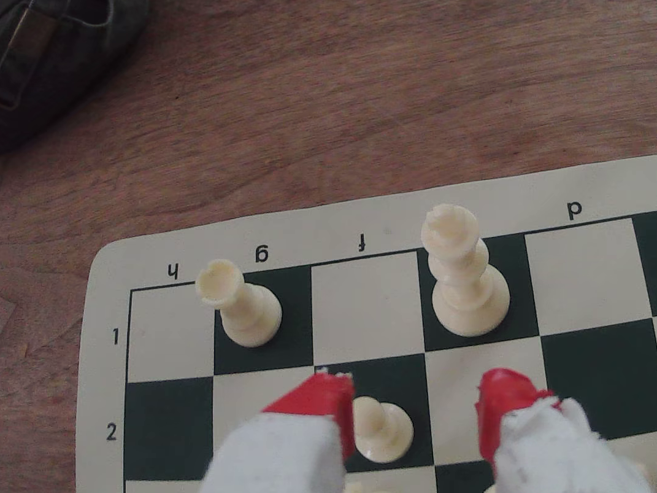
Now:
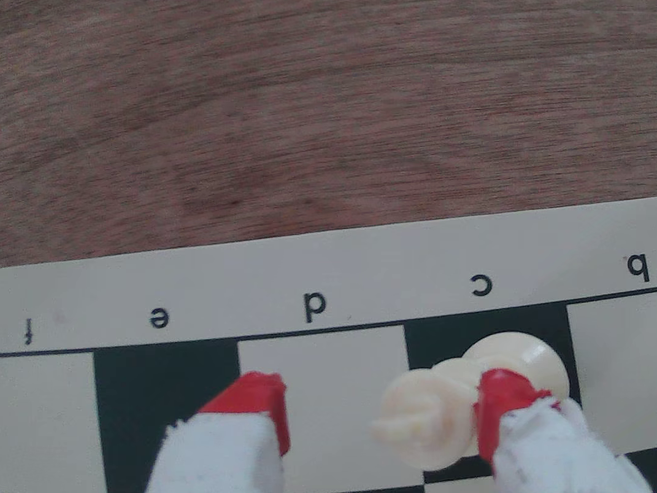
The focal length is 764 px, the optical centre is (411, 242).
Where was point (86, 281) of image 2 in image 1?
[410, 205]
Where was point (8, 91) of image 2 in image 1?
[329, 92]
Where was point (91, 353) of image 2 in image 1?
[415, 252]
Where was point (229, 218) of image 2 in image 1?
[512, 162]
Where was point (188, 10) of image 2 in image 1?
[464, 41]
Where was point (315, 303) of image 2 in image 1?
[574, 208]
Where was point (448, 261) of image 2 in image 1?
[654, 180]
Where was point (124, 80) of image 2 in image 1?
[425, 84]
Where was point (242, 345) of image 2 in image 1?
[528, 238]
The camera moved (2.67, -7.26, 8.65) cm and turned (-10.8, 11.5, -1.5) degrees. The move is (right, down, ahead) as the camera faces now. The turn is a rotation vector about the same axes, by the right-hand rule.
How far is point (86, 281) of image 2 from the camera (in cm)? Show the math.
Match in image 1: (410, 205)
Lens distortion: too large to triangulate
Depth by eye ≈ 16.9 cm
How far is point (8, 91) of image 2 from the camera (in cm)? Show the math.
Match in image 1: (329, 92)
Lens distortion: too large to triangulate
Depth by eye ≈ 18.3 cm
